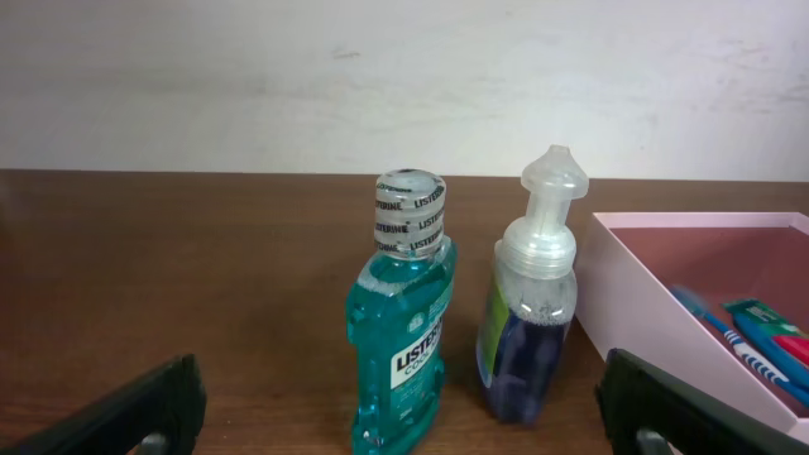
The teal mouthwash bottle at (397, 302) lies at roughly 7.1 inches from the camera.
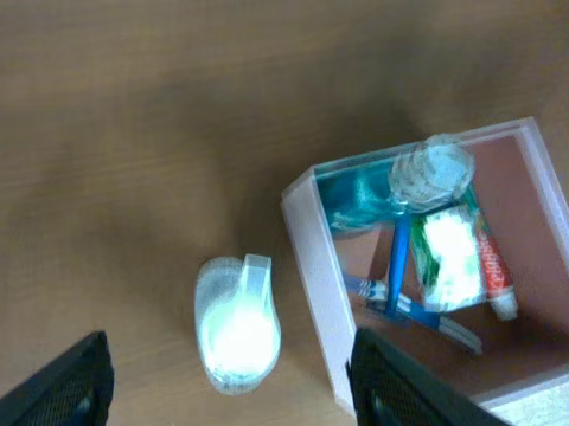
The toothpaste tube at (500, 295) lies at roughly 13.9 inches from the camera.
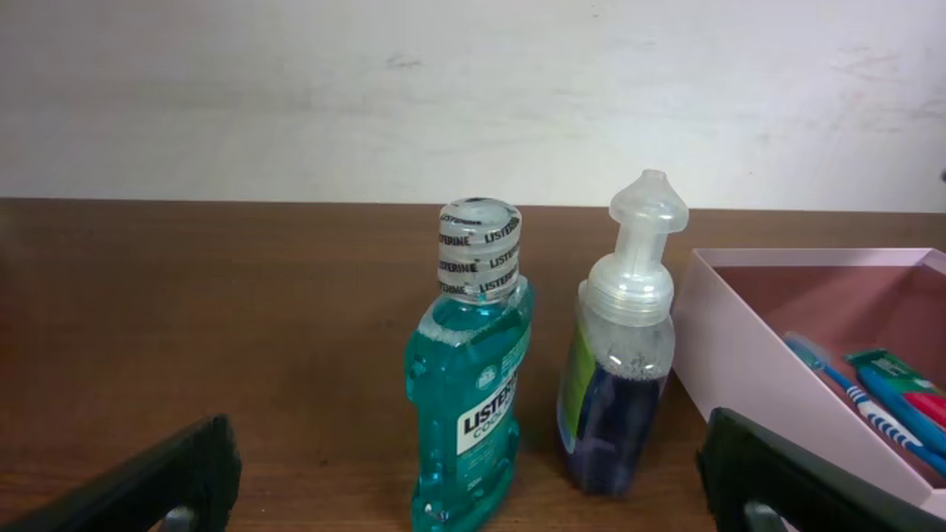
The teal mouthwash bottle at (467, 345) lies at roughly 7.1 inches from the camera.
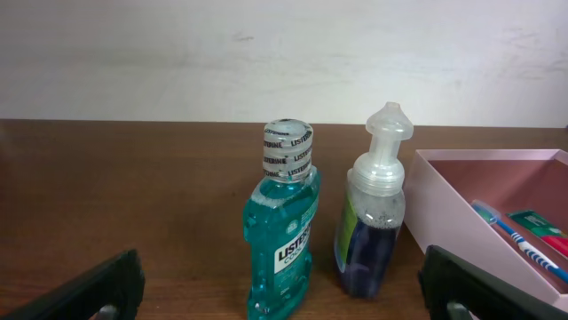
The teal mouthwash bottle at (280, 207) lies at roughly 7.1 inches from the camera.
